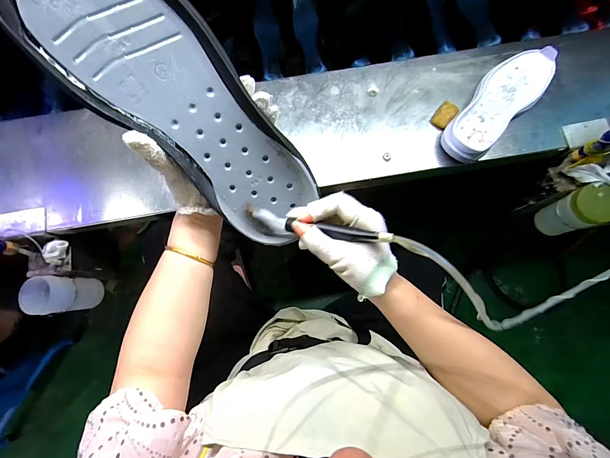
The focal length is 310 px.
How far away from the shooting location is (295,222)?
1.049 feet

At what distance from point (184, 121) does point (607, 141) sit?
644mm

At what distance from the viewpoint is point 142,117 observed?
30.2cm

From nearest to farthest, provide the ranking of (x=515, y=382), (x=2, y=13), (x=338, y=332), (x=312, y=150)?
(x=2, y=13) < (x=515, y=382) < (x=338, y=332) < (x=312, y=150)

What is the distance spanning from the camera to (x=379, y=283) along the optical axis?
30.7cm

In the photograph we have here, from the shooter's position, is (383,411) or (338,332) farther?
(338,332)

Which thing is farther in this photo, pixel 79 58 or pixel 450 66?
pixel 450 66

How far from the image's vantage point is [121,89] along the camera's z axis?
0.955 feet

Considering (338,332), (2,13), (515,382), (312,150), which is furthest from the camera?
(312,150)

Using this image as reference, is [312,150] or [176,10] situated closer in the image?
[176,10]

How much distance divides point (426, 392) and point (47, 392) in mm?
1381

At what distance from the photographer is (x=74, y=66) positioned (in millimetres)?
274

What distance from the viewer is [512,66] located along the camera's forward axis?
1.922ft

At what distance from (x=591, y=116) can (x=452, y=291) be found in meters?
0.758

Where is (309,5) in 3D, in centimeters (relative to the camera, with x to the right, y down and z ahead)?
(1.1, -49.5, 68.9)

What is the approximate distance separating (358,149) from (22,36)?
1.528 feet

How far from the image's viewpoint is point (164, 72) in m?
0.296

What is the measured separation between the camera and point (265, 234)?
0.364 m

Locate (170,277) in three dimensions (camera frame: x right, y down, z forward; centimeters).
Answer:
(-15.2, 5.4, 35.2)

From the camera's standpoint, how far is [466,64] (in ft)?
2.010

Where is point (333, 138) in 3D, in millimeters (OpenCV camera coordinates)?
(55, -171, 587)

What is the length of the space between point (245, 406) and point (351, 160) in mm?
442

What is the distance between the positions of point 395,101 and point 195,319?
1.704 feet
